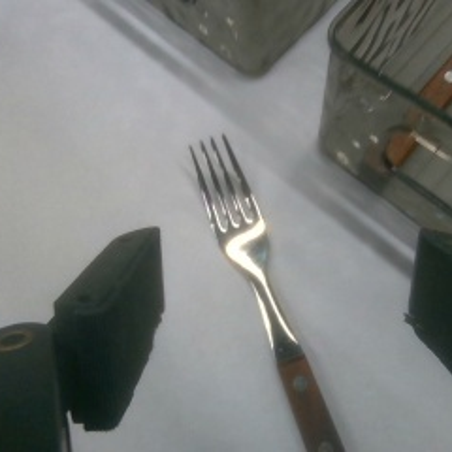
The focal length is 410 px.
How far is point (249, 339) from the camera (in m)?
0.184
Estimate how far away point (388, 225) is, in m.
0.193
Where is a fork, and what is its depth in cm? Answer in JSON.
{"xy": [238, 223], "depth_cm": 19.9}
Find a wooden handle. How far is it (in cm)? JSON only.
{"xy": [309, 409], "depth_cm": 16.9}
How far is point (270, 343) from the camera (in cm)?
18.3
